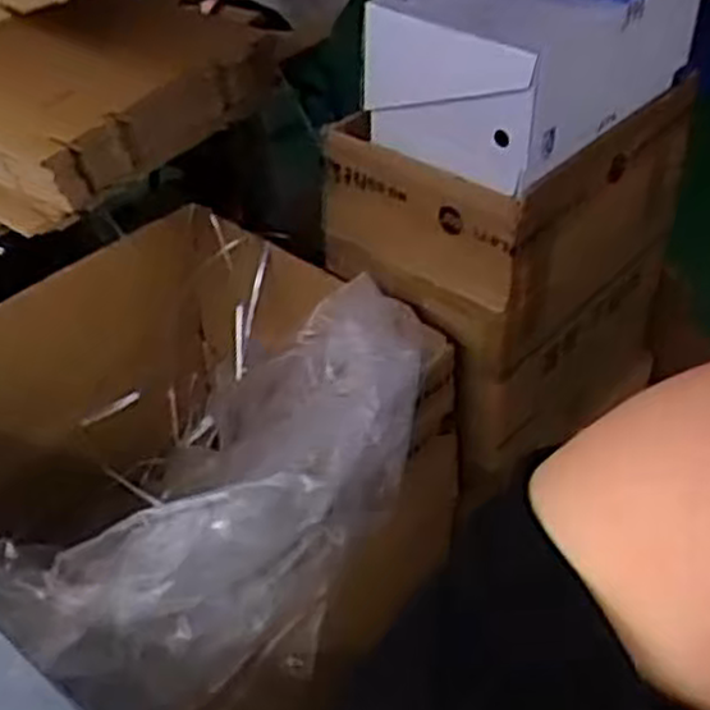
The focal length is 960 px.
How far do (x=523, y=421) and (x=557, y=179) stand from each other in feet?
1.10

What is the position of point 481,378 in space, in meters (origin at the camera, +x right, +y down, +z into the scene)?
(0.149, 0.027, 1.132)

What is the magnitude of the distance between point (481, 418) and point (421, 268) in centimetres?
20.8

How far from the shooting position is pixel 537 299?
1094 mm

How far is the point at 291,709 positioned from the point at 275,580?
0.449ft

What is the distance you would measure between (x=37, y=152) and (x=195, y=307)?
0.40 m

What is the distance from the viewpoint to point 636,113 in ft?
3.59

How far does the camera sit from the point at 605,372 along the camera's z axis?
4.383 feet

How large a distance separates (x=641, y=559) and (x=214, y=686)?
0.81 meters

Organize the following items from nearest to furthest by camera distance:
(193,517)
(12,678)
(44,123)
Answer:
(12,678), (193,517), (44,123)

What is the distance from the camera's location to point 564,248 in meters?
1.09

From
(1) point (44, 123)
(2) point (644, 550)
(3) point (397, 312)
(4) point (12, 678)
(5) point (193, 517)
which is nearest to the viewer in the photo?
(2) point (644, 550)

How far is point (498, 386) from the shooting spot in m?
1.14

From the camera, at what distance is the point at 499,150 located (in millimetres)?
975

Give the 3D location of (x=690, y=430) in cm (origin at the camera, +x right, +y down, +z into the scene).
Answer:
(8.1, 1.8, 23.4)

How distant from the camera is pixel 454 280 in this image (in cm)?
108.2

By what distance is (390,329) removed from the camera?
1064 millimetres

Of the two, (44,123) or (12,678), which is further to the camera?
(44,123)

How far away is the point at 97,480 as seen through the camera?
139.2 centimetres

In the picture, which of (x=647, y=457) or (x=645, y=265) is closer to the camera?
(x=647, y=457)

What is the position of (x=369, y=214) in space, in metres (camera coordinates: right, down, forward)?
(0.016, -0.164, 1.114)

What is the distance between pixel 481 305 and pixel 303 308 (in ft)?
0.96
